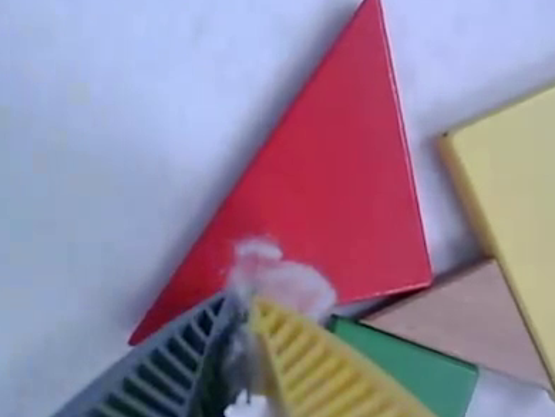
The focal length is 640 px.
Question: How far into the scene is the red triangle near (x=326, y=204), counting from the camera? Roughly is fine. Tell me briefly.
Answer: I'd estimate 14 centimeters.

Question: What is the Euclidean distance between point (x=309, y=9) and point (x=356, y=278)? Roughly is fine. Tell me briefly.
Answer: Approximately 6 centimeters.

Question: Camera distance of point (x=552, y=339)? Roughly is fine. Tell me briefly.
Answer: Looks like 14 centimeters.

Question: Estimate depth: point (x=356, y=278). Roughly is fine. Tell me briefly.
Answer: Roughly 14 centimeters from the viewpoint.

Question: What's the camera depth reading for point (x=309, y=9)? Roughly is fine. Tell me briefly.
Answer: It's about 15 centimeters away.

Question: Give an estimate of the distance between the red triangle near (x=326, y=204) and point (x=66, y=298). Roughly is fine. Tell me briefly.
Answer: Just about 6 centimeters.

